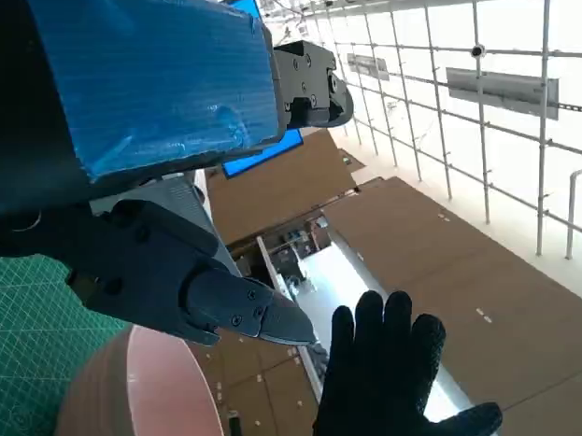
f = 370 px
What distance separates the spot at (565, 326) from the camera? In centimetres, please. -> 193.9 centimetres
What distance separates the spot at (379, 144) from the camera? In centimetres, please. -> 497.6 centimetres
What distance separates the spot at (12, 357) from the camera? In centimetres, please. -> 28.8 centimetres
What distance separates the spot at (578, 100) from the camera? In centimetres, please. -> 226.2 centimetres
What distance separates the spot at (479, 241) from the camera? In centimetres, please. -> 267.8 centimetres
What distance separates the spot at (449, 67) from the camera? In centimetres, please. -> 320.6 centimetres
